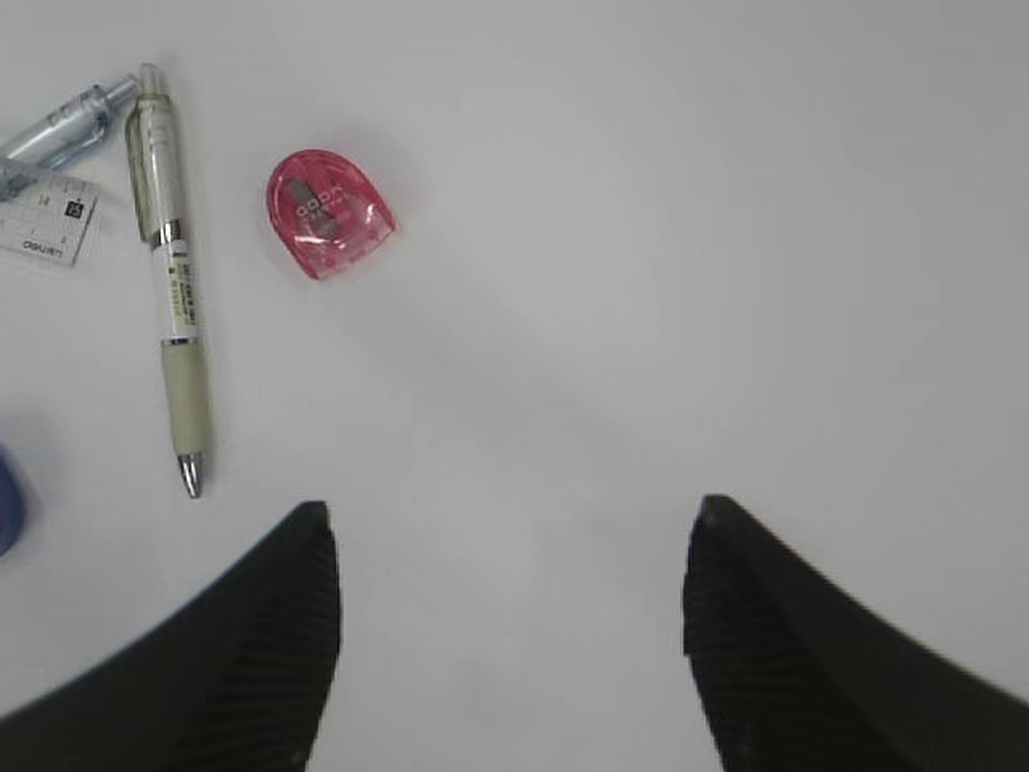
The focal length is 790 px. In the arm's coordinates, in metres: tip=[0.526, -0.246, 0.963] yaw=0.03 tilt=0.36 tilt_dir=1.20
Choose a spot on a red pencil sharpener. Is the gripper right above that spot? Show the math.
Red pencil sharpener: at (330, 216)
Going straight down, the gripper lands at: (432, 379)
Error right in the image ≈ -0.034 m
Error up in the image ≈ 0.059 m
Image right, in the arm's axes = (cos(yaw), sin(yaw)) = (cos(0.03), sin(0.03)) = (1.000, 0.030)
Image up, in the arm's axes = (-sin(yaw), cos(yaw)) = (-0.030, 1.000)
Move = error right * image right + error up * image up = -0.034 * (1.000, 0.030) + 0.059 * (-0.030, 1.000) = (-0.036, 0.058) m
Goal = tip + move = (0.526, -0.246) + (-0.036, 0.058) = (0.490, -0.188) m
Length of the move = sqrt((-0.036)^2 + 0.058^2) = 0.068 m
Lined up (within 0.02 m)? 0.068 >= 0.02, so no
